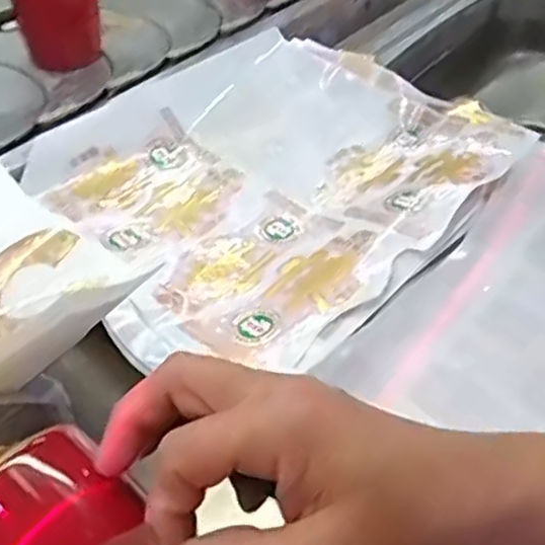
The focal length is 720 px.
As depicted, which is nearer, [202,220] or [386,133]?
[202,220]

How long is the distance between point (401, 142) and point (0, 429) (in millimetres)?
433

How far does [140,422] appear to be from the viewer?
0.895ft

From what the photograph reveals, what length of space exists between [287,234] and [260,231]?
22 mm

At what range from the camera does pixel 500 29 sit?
101.1 cm

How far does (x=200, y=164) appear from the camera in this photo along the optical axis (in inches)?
23.88

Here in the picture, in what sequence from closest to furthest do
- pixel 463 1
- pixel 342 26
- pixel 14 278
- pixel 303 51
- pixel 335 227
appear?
pixel 14 278 → pixel 335 227 → pixel 303 51 → pixel 342 26 → pixel 463 1

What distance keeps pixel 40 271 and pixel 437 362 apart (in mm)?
254

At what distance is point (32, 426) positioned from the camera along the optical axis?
347mm

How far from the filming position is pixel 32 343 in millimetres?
372

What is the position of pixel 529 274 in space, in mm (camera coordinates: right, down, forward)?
(185, 1, 515)

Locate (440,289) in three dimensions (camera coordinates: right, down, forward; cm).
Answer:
(12.0, 1.1, 51.4)

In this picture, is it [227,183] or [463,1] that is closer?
[227,183]

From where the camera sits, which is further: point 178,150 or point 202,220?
point 178,150

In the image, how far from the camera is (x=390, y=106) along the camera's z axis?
660mm

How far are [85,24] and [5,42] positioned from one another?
10.9 centimetres

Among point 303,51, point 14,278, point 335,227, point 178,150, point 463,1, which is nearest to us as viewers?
point 14,278

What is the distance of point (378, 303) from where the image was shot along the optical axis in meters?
0.48

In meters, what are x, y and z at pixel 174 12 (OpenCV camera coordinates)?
(-0.109, -0.288, 0.774)

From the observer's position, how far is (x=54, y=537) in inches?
10.87

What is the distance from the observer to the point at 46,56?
67.3 centimetres

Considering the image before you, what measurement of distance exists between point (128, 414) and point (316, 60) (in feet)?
1.68

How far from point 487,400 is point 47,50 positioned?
501mm
